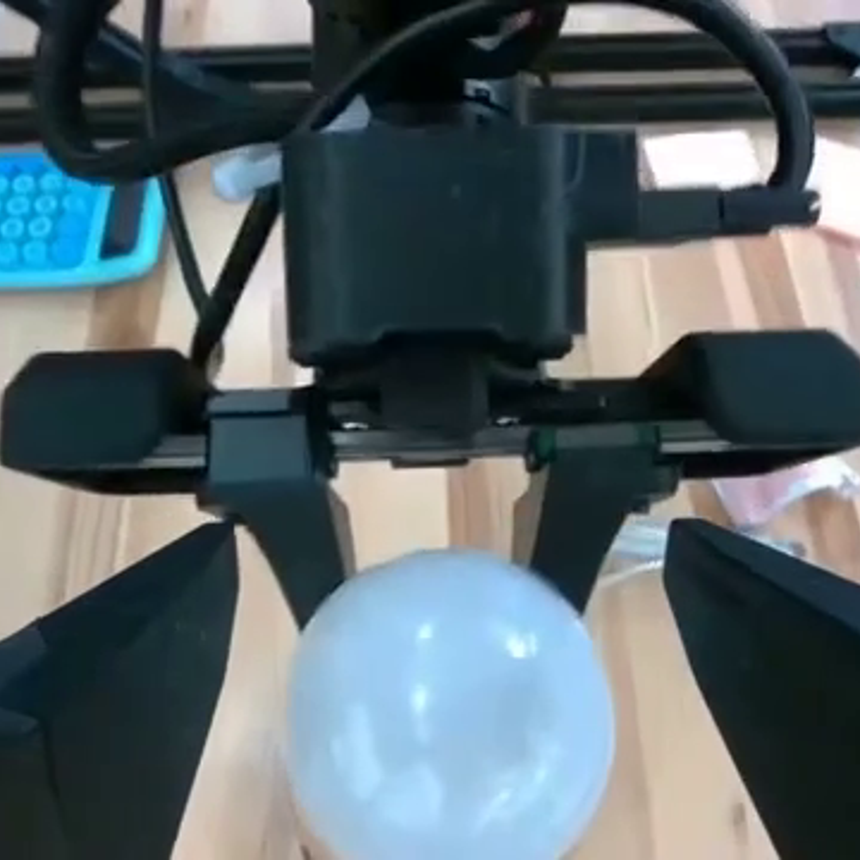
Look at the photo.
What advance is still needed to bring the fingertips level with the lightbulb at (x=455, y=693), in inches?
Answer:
0.3
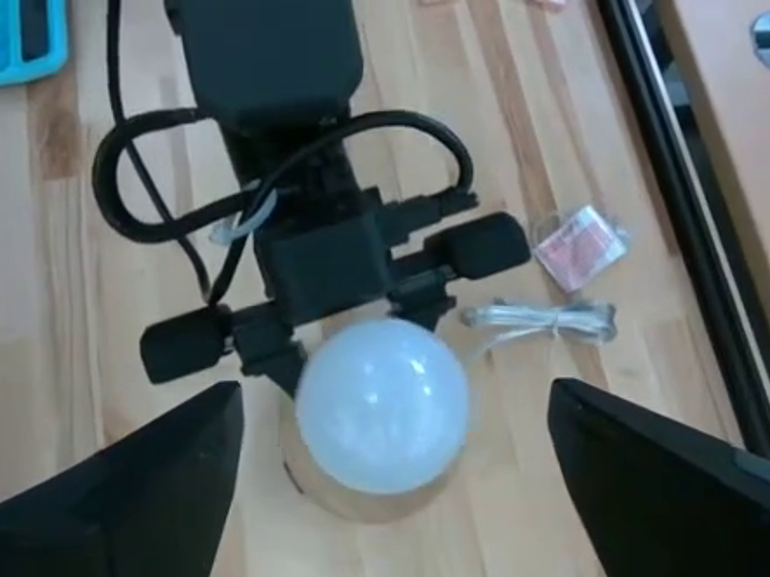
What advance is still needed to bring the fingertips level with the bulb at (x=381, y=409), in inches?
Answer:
2.9
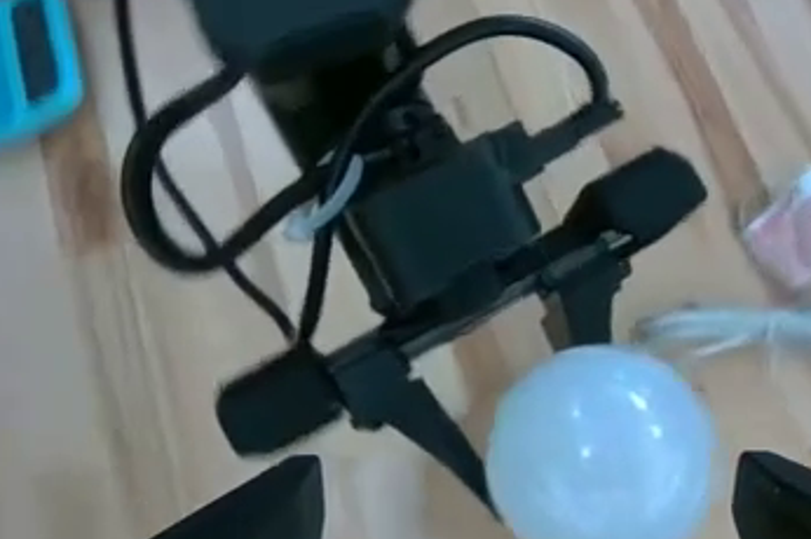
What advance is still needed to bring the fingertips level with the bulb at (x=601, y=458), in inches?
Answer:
2.6
